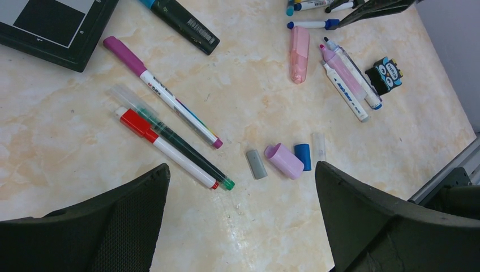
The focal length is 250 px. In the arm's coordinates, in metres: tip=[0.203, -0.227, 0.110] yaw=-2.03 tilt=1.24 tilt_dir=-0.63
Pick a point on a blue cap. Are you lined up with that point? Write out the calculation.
Blue cap: pixel (302, 148)
Where the gripper would land if lowered vertically: (197, 186)
Gap right in the picture: about 0.119 m
Gap up in the picture: about 0.049 m
Picture right, in the arm's axes = (cos(yaw), sin(yaw)) = (cos(-2.03), sin(-2.03)) = (-0.443, -0.896)
Picture up, in the arm's axes = (-sin(yaw), cos(yaw)) = (0.896, -0.443)
Move = gap right * picture right + gap up * picture up = 0.119 * (-0.443, -0.896) + 0.049 * (0.896, -0.443) = (-0.009, -0.128) m
New position = tip + move = (0.203, -0.227) + (-0.009, -0.128) = (0.194, -0.355) m
Distance to move = sqrt((-0.009)^2 + (-0.128)^2) = 0.128 m
Lined up (within 0.02 m)? 0.128 >= 0.02, so no
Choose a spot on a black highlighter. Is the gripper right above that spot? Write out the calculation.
Black highlighter: pixel (194, 26)
Where the gripper would land if lowered vertically: (197, 186)
Gap right in the picture: about -0.021 m
Gap up in the picture: about 0.162 m
Picture right, in the arm's axes = (cos(yaw), sin(yaw)) = (cos(-2.03), sin(-2.03)) = (-0.443, -0.896)
Picture up, in the arm's axes = (-sin(yaw), cos(yaw)) = (0.896, -0.443)
Move = gap right * picture right + gap up * picture up = -0.021 * (-0.443, -0.896) + 0.162 * (0.896, -0.443) = (0.154, -0.053) m
New position = tip + move = (0.203, -0.227) + (0.154, -0.053) = (0.357, -0.280) m
Distance to move = sqrt(0.154^2 + (-0.053)^2) = 0.163 m
Lined up (within 0.02 m)? 0.163 >= 0.02, so no
